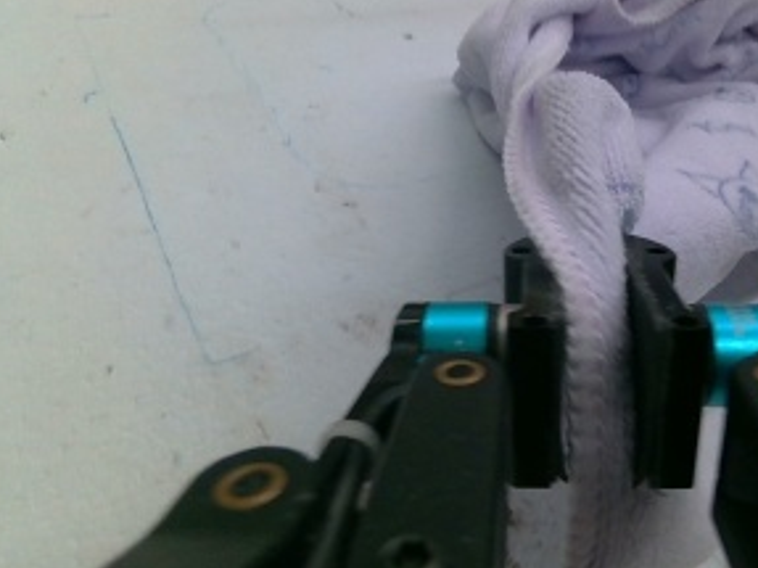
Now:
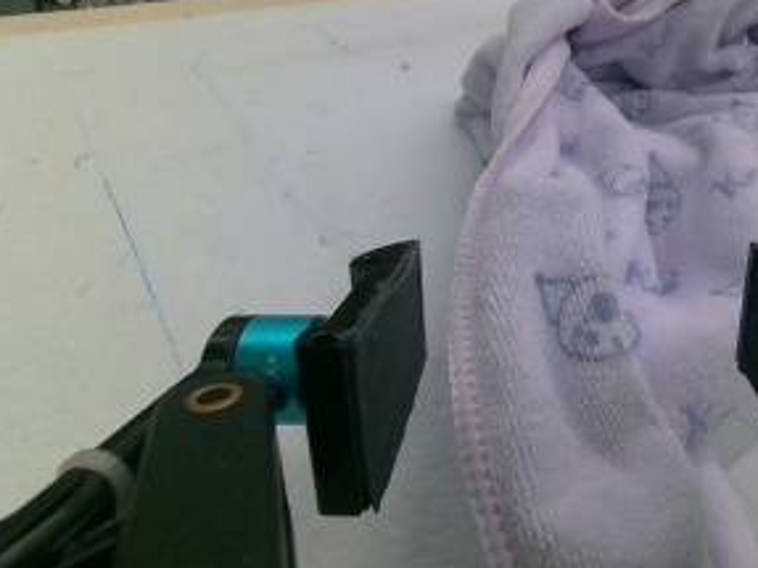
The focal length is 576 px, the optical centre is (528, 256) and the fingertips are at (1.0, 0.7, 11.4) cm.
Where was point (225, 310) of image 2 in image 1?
[222, 242]
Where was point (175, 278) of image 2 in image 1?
[176, 209]
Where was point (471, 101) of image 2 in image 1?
[465, 75]
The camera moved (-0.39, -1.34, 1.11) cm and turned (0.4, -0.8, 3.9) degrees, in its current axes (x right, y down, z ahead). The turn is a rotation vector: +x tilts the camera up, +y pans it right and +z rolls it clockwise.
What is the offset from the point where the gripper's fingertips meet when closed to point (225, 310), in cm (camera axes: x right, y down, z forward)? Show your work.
Same point in image 1: (222, 242)
Lens distortion: small
With the camera's turn undone = (222, 242) rotated by (-0.4, 0.8, -3.9) degrees = (232, 267)
Parallax in y = 267 - 310 = -43 px
Pixels from centre = 267 - 256 = 11 px
Depth = (focal length * move down - pixels from centre * move ahead) / parallax = (576 * (-1.34) - 11 * 1.11) / (-43) = (-771.84 - 12.21) / (-43) = -784.05 / (-43) = 18.2 cm
Right of the camera = (x - centre x) * depth / focal length = (225 - 528) * 18.2 / 576 = -9.6 cm
Down from the camera = (y - centre y) * depth / focal length = (310 - 256) * 18.2 / 576 = 1.7 cm
Offset = (right, down, depth) - fingertips = (-9.6, 1.7, 18.2) - (1.0, 0.7, 11.4) = (-10.6, 1.0, 6.8) cm
Would closing now pinch that exact spot? no
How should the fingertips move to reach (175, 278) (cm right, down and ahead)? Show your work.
Same point in image 1: (176, 209)
Lens distortion: small
With the camera's turn undone = (176, 209) rotated by (-0.4, 0.8, -3.9) degrees = (185, 237)
Parallax in y = 237 - 278 = -41 px
Pixels from centre = 237 - 256 = -19 px
Depth = (focal length * move down - pixels from centre * move ahead) / parallax = (576 * (-1.34) - (-19) * 1.11) / (-41) = (-771.84 - (-21.09)) / (-41) = -750.75 / (-41) = 18.3 cm
Right of the camera = (x - centre x) * depth / focal length = (175 - 528) * 18.3 / 576 = -11.2 cm
Down from the camera = (y - centre y) * depth / focal length = (278 - 256) * 18.3 / 576 = 0.7 cm
Offset = (right, down, depth) - fingertips = (-11.2, 0.7, 18.3) - (1.0, 0.7, 11.4) = (-12.2, 0.0, 6.9) cm
Would closing now pinch that exact spot? no
